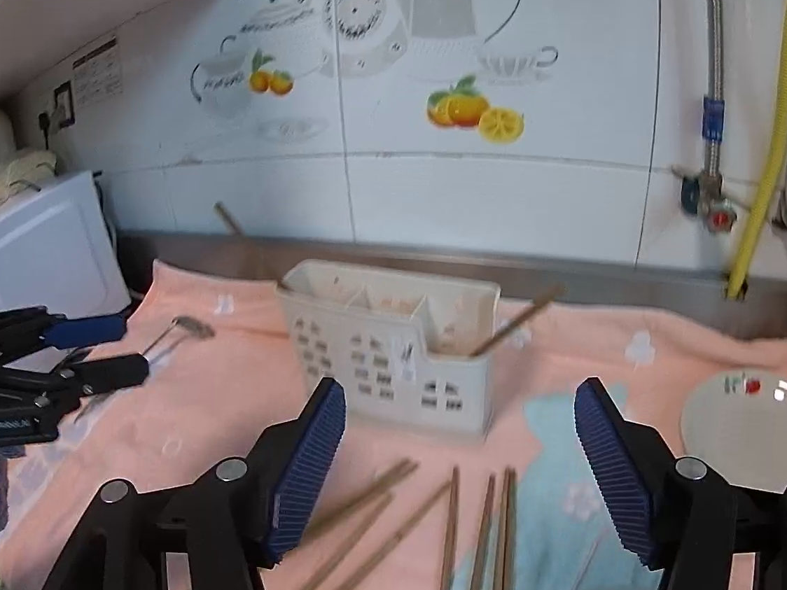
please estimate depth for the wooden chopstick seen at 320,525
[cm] 29.8
